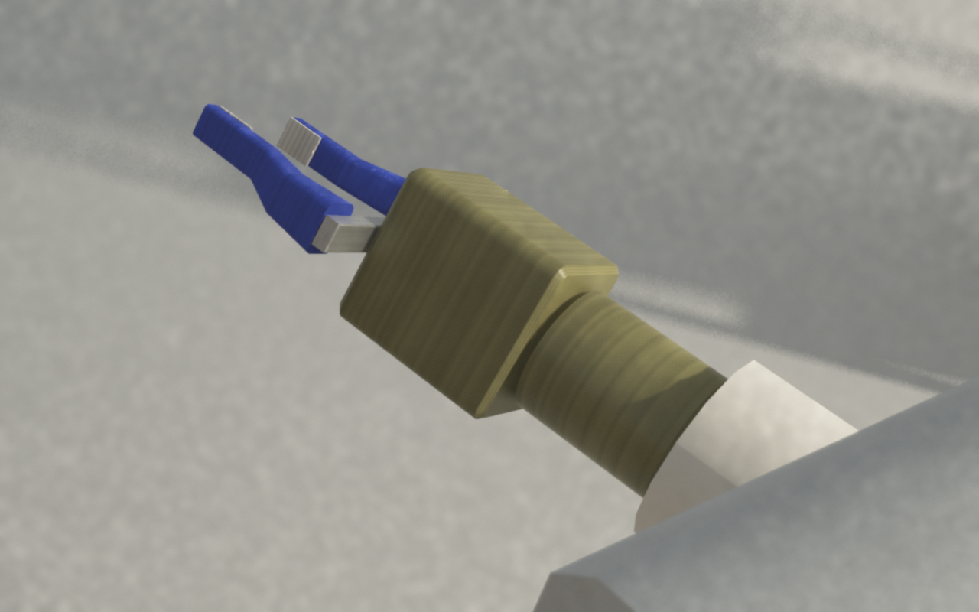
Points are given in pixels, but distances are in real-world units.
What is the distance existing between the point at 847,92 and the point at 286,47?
17.04 inches

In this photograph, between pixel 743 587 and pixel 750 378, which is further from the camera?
pixel 750 378

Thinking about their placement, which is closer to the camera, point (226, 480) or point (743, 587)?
point (743, 587)

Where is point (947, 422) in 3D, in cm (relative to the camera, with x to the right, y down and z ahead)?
(7.1, 1.8, 20.8)

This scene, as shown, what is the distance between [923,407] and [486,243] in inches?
7.59

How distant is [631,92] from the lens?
1.019m

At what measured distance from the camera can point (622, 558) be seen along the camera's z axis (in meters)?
0.195

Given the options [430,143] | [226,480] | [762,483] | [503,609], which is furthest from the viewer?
[430,143]

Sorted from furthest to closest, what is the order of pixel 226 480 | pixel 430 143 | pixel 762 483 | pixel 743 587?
pixel 430 143 > pixel 226 480 > pixel 762 483 > pixel 743 587

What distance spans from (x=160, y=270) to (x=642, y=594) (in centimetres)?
73.2

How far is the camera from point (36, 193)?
3.035ft

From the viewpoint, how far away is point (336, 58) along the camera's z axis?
1.044 meters

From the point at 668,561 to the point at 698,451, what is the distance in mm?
181

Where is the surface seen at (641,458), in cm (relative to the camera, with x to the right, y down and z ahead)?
(4.3, 4.3, 38.4)

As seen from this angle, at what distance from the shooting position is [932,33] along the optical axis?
3.555ft

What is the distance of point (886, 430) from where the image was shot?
21.6 centimetres

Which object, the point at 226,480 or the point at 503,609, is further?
the point at 226,480

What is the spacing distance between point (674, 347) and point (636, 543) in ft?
0.655

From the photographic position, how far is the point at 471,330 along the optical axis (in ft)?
1.322

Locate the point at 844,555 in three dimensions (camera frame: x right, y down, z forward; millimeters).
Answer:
(48, 34, 182)

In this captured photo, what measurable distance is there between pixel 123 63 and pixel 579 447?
0.738 metres

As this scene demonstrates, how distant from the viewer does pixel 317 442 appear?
0.777m

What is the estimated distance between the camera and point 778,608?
0.176 m
